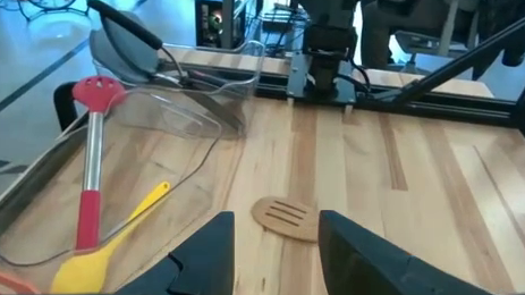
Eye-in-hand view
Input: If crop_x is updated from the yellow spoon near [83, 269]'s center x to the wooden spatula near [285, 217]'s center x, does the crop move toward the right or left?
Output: right
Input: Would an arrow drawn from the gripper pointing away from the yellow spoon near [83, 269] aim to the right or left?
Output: right
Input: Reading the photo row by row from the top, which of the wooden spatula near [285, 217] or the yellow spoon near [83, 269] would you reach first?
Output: the wooden spatula
